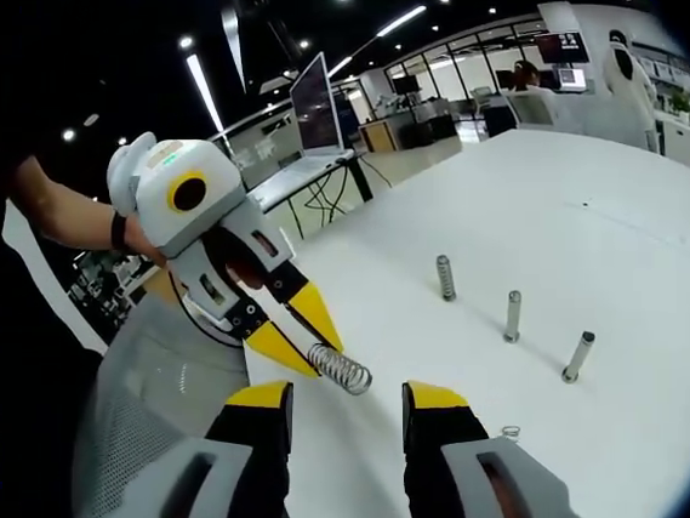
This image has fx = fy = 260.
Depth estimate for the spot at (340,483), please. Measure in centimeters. 15.4 cm
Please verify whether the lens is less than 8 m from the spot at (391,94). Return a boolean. true
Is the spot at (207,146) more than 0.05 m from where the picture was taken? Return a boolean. true
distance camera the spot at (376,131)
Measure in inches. 183.6 in
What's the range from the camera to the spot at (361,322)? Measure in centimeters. 31.5 cm
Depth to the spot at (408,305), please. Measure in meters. 0.308 m
